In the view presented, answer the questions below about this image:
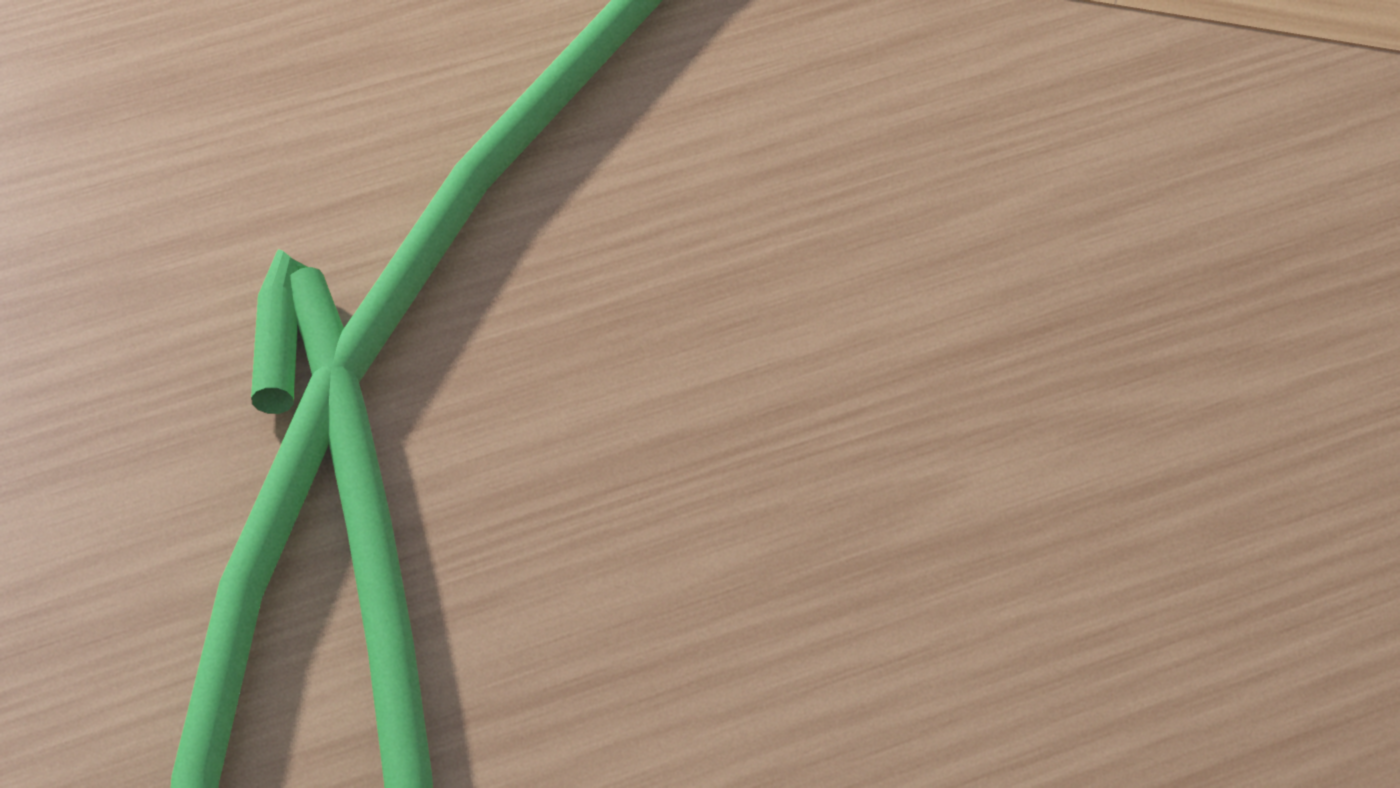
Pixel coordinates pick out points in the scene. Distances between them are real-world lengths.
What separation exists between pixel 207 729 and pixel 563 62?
121 millimetres

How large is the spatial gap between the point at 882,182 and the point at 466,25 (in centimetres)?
7.3

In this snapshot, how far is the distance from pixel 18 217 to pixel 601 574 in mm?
110

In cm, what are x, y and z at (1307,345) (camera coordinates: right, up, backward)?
(8.2, 0.7, -32.8)

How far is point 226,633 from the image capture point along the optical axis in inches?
11.73

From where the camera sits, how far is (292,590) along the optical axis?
30.9cm

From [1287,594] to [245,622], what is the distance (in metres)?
0.130

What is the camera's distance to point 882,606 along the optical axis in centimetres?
30.4

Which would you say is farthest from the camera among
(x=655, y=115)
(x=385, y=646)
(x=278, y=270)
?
(x=655, y=115)

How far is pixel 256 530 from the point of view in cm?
30.8

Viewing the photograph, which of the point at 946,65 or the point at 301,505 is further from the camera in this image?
the point at 946,65

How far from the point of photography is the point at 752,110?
362mm

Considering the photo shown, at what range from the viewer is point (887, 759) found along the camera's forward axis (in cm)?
29.0

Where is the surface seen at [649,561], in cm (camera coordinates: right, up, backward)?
(-0.6, -2.1, -31.0)

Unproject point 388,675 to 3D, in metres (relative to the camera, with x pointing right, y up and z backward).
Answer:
(-0.038, -0.034, -0.293)

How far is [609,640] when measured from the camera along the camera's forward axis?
11.90 inches

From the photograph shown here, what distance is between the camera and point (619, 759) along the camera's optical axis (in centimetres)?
29.1

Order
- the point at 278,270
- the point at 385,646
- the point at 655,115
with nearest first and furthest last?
the point at 385,646 < the point at 278,270 < the point at 655,115

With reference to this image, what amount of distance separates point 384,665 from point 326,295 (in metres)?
0.063

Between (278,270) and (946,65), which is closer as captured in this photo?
(278,270)

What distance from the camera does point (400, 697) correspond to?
29.1 centimetres

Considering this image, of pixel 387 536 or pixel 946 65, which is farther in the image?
pixel 946 65

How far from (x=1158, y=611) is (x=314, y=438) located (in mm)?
111
